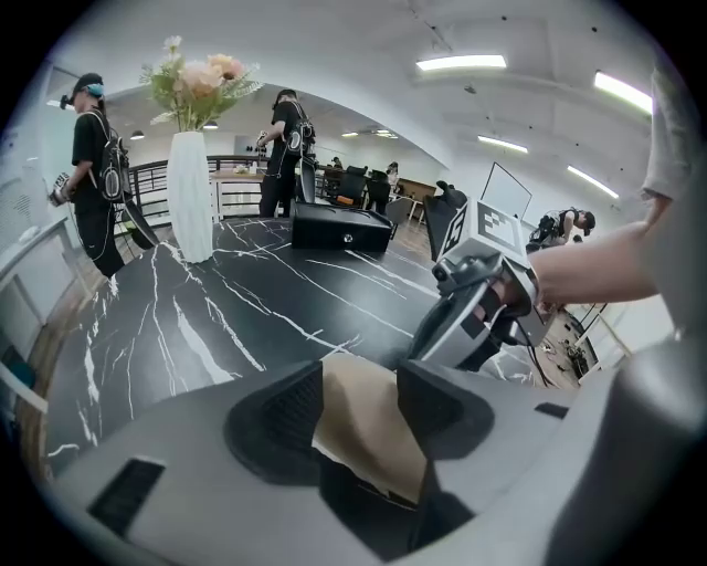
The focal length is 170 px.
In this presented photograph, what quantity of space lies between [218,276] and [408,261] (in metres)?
0.419

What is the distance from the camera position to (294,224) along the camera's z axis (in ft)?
1.034

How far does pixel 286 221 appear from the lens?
476mm

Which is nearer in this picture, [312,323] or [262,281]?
[312,323]

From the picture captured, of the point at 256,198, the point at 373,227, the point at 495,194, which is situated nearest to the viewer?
the point at 373,227

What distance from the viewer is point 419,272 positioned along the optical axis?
15.56 inches

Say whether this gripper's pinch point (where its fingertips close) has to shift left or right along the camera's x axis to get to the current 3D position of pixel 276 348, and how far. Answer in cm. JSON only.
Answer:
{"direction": "left", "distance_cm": 9.2}

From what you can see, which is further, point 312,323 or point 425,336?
point 312,323

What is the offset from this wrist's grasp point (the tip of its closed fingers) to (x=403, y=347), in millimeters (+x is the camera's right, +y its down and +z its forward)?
(52, 32, 89)

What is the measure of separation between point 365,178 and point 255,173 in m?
1.881

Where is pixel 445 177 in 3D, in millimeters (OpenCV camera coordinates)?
(2826, -3284, 4430)

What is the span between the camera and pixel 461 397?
0.048 m

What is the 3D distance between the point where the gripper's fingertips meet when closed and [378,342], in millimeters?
93

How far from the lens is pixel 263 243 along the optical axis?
0.334 m

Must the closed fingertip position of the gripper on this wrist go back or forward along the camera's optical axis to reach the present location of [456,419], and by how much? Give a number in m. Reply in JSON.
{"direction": "back", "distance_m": 0.065}

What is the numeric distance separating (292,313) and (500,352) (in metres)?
0.355

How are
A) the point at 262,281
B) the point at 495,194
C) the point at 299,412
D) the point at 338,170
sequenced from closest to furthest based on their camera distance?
the point at 299,412 → the point at 262,281 → the point at 495,194 → the point at 338,170

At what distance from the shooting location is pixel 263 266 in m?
0.267

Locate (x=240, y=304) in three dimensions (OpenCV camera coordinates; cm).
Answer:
(-15.1, 3.1, 19.0)

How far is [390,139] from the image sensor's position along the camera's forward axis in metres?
3.916

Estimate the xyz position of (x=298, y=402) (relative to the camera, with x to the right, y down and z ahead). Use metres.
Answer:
(-0.027, 0.057, 0.066)

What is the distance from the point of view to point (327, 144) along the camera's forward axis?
3.992 meters

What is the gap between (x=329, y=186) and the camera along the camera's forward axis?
3.241m

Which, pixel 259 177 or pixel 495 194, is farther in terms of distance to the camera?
pixel 495 194

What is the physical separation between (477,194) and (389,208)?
3.732 m

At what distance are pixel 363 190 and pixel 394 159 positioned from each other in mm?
2579

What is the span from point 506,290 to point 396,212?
2.327 m
